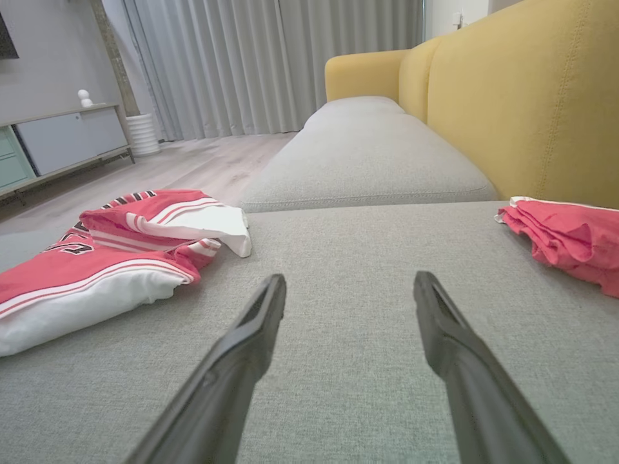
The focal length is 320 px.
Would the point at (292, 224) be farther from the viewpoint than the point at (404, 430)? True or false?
True.

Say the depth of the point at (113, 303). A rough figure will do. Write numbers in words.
Twenty-six centimetres.

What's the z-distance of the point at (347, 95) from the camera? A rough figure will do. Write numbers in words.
Two hundred seventy-two centimetres.

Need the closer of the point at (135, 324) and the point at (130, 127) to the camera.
The point at (135, 324).

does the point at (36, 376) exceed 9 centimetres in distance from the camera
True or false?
True.

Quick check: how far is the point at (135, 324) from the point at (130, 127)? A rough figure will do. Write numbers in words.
Three hundred thirty-nine centimetres.

